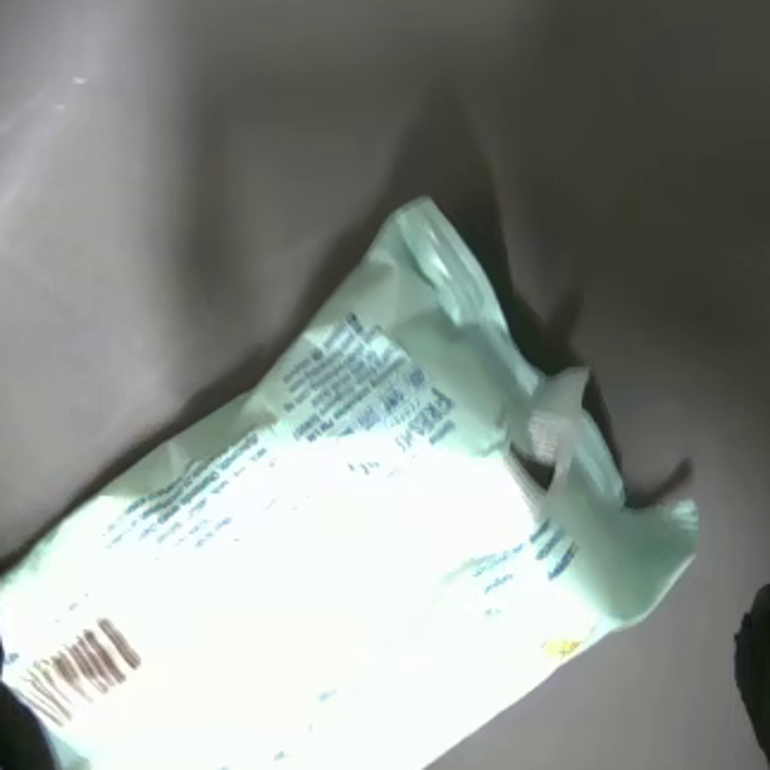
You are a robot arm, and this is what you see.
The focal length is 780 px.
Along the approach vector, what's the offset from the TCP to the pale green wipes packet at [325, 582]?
38 mm.
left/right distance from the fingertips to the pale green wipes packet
Left: 6 mm.
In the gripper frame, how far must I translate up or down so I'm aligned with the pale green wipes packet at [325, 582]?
Down: 28 mm.
